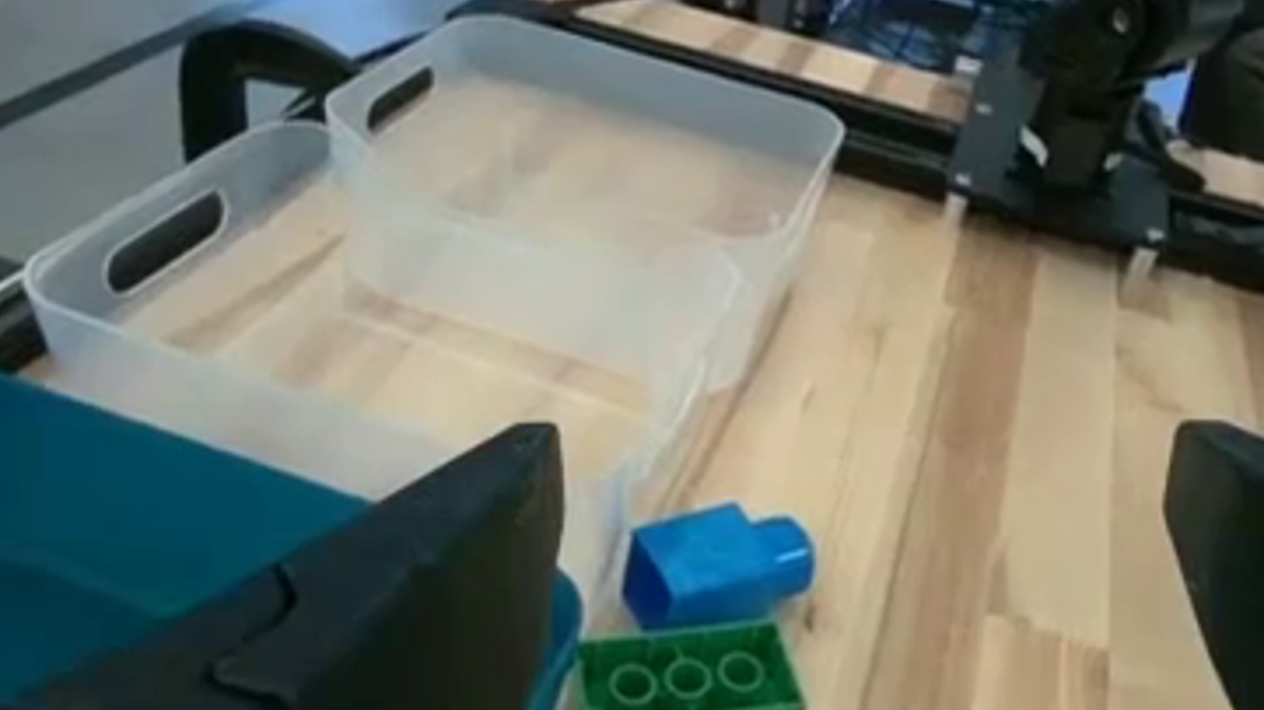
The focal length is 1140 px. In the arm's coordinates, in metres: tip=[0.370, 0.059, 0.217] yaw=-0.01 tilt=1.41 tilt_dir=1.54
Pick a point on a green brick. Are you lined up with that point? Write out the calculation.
Green brick: at (691, 701)
Going straight down, the gripper lands: below the image
Gap right in the image ≈ -0.004 m
Gap up in the image ≈ 0.136 m
Image right, in the arm's axes = (cos(yaw), sin(yaw)) = (cos(-0.01), sin(-0.01)) = (1.000, -0.010)
Image up, in the arm's axes = (-sin(yaw), cos(yaw)) = (0.010, 1.000)
Move = gap right × image right + gap up × image up = -0.004 × (1.000, -0.010) + 0.136 × (0.010, 1.000) = (-0.003, 0.136) m
Target = tip + move = (0.370, 0.059) + (-0.003, 0.136) = (0.367, 0.195) m
Distance to move = √((-0.003)² + 0.136²) = 0.136 m
Lined up (within 0.02 m)? 0.136 ≥ 0.02, so no
